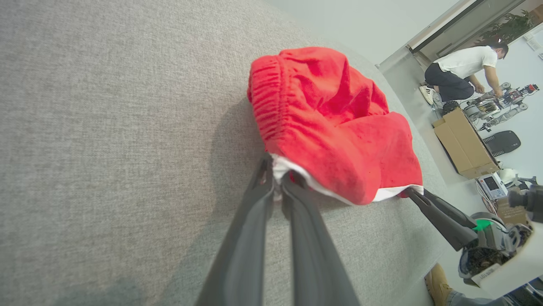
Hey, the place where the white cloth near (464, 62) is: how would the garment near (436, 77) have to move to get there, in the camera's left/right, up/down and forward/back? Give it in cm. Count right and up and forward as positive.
14.8, 10.6, -25.6
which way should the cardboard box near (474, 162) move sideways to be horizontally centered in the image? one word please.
left
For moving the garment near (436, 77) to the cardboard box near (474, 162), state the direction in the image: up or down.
down
